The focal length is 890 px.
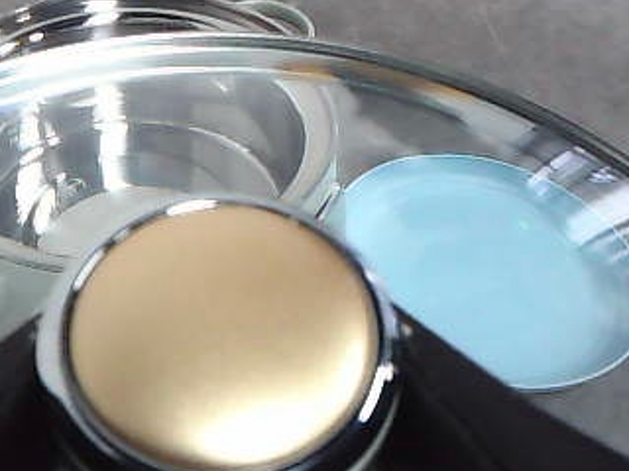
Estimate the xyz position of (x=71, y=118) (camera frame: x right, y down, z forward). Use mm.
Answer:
(-54, -26, 195)

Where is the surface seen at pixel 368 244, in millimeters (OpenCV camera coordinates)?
(32, 5, 536)

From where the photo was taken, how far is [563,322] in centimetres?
54.2

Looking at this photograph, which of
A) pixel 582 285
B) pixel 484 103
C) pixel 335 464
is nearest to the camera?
pixel 335 464

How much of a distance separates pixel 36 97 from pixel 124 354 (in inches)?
4.46

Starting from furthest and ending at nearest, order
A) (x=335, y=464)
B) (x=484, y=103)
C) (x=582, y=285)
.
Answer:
1. (x=582, y=285)
2. (x=484, y=103)
3. (x=335, y=464)

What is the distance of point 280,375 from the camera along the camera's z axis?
0.094 m

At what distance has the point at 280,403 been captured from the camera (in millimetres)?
92

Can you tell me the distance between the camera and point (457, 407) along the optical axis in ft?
0.331

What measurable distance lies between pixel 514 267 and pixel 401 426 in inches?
17.48

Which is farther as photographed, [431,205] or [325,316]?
[431,205]

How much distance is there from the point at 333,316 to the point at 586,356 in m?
0.457

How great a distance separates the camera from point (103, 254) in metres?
0.103

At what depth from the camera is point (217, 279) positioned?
0.101 meters

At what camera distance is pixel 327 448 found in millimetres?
90

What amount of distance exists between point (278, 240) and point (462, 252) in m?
0.448

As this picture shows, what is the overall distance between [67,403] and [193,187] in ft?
0.385

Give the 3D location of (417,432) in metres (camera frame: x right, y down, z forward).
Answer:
(0.012, 0.023, 0.109)

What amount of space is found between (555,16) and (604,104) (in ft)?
0.397

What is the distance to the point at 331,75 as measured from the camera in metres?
0.202

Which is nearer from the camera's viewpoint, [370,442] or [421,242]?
[370,442]

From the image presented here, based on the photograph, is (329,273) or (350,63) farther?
(350,63)

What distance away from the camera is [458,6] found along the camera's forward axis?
806 millimetres
